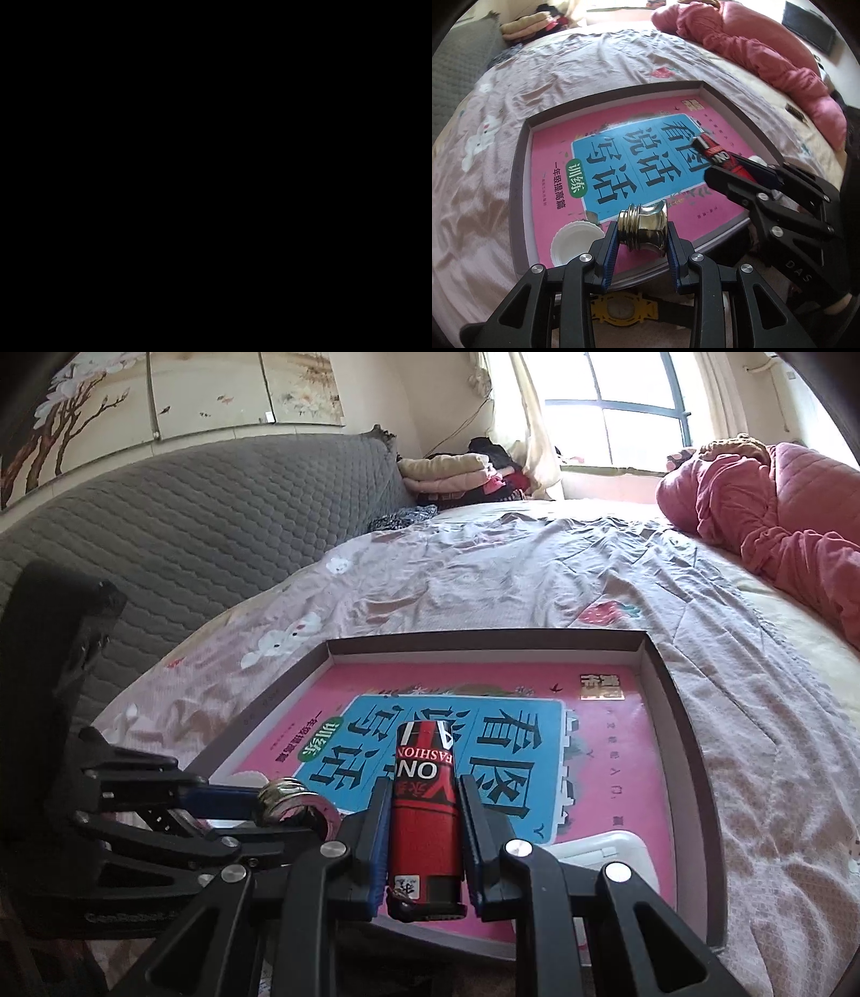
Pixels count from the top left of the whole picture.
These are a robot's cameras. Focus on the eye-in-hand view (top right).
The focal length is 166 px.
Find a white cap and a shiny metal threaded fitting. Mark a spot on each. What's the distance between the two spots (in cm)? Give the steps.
White cap: pixel (574, 241), depth: about 11.6 cm
Shiny metal threaded fitting: pixel (646, 230), depth: about 10.3 cm
Gap across the image: about 5.8 cm
Depth gap = 11.6 - 10.3 = 1.3 cm
Distance = sqrt(gap across the image^2 + depth gap^2) = sqrt(5.8^2 + 1.3^2) = 5.9 cm
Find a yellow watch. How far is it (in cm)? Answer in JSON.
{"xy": [619, 308], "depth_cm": 11.0}
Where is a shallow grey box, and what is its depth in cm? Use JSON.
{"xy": [523, 150], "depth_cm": 16.3}
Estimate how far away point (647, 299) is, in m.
0.116
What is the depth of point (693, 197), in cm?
15.8
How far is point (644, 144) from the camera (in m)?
0.192
